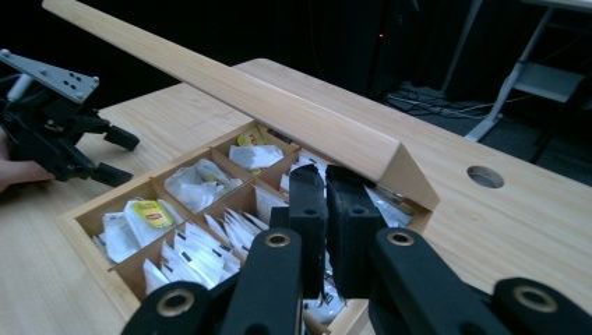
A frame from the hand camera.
<question>The spot at pixel 45,204 nearer to the lens than the spot at pixel 451,46?</question>
<answer>Yes</answer>
<question>Depth reading at the spot at pixel 550,261?</question>
<answer>Roughly 0.33 metres from the viewpoint.</answer>
<question>what is distance of the spot at pixel 490,25 to the camera</question>
<answer>1.83 metres, roughly.</answer>
<question>Which is the more distant of the spot at pixel 161,215 and the spot at pixel 518,165?</question>
<answer>That's the spot at pixel 518,165.</answer>
<question>I'd like the distance from the camera to the spot at pixel 233,183.</question>
<answer>Depth: 0.30 metres.</answer>
<question>Report the point-to-point distance between the spot at pixel 490,25 and the spot at pixel 161,215.</question>
<answer>Straight line: 2.23 metres.</answer>
<question>Please compute the straight-line distance between the spot at pixel 518,165 and the spot at pixel 451,46.</question>
<answer>Estimated: 1.87 metres.</answer>
